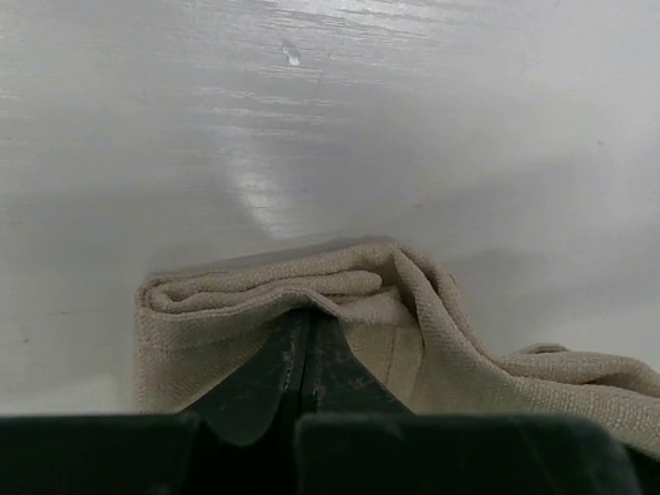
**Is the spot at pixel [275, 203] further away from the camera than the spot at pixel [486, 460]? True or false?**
true

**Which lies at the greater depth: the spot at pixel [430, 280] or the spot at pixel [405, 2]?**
the spot at pixel [430, 280]

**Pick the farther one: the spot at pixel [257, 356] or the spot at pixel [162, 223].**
the spot at pixel [162, 223]

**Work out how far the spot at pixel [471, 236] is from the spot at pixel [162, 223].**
9.3 cm

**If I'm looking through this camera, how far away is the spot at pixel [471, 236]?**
16.6 cm

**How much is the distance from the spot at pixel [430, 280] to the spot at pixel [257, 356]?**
7.1 cm

